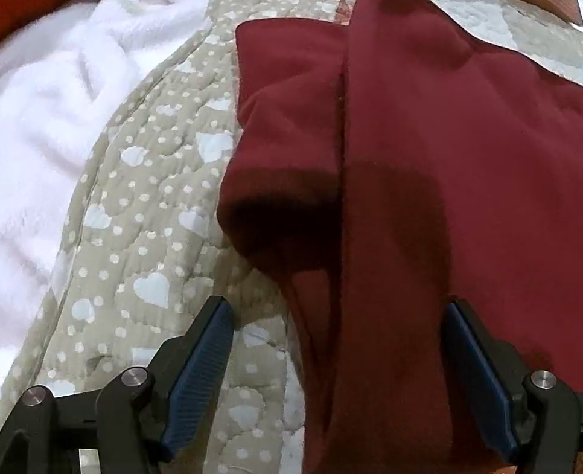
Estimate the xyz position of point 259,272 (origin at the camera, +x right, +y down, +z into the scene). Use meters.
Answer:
(-0.012, 0.013, 0.135)

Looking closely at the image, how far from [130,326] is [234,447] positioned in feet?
0.167

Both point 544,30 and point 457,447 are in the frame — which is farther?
point 544,30

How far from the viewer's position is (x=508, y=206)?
0.388ft

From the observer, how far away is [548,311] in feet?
0.347

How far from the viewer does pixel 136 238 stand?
128mm

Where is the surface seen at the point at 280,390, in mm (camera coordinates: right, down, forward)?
(-4, 49, 113)

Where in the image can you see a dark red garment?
[462, 183]

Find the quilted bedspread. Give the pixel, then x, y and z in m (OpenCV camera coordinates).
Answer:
(148, 256), at (-0.051, 0.007, 0.127)

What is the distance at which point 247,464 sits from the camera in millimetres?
98

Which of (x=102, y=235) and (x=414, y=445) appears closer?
(x=414, y=445)

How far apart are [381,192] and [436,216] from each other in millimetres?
20

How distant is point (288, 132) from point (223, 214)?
1.44 inches

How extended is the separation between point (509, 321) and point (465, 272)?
0.023 metres

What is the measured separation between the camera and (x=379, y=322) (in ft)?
0.323

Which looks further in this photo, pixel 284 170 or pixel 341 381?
pixel 284 170

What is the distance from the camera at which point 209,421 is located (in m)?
0.104

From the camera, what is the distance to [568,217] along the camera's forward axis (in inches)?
4.70

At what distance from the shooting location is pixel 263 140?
12.6 centimetres
